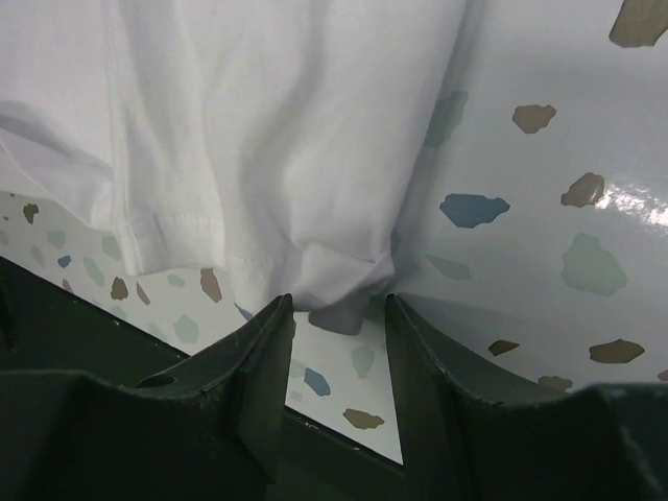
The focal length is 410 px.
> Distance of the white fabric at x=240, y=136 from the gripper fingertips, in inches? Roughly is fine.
It's 3in.
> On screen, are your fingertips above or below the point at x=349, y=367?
The fingertips appear above the point at x=349, y=367 in the picture.
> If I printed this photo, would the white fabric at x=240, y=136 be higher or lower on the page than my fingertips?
The white fabric at x=240, y=136 is higher in the photo.
